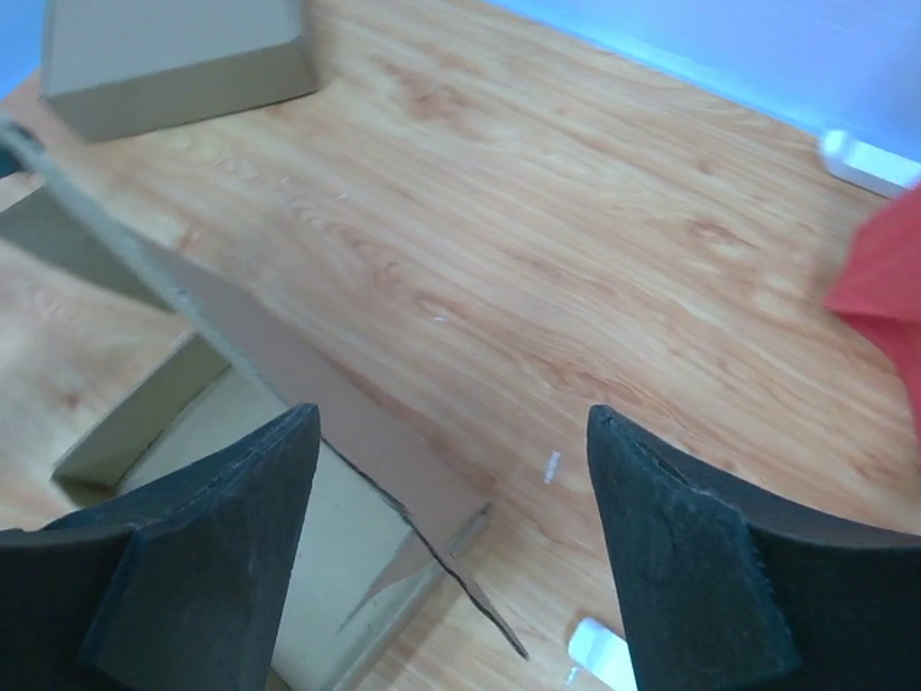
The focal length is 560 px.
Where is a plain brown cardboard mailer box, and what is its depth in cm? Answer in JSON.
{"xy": [130, 65], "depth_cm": 54.5}
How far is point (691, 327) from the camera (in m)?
0.47
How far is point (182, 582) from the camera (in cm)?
7.7
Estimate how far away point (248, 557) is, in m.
0.10
